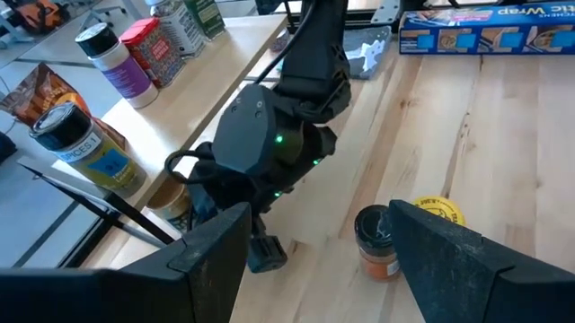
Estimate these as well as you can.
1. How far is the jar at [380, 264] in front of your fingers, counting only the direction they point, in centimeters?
The jar at [380, 264] is 14.1 centimeters ahead.
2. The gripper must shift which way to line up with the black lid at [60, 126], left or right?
left
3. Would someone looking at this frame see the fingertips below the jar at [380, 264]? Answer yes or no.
No.
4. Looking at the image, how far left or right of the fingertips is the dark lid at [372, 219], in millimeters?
I'd say 68 millimeters right.
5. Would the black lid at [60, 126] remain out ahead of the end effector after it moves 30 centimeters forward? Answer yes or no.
No
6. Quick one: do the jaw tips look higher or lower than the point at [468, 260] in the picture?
The jaw tips are higher in the picture.
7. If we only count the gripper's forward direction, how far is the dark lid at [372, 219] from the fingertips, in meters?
Looks like 0.145 meters.
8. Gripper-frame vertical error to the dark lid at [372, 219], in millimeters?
Go 88 millimeters down.
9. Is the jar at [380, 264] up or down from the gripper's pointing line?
You'd move down.
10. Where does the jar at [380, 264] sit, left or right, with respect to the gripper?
Pretty sure it's right.
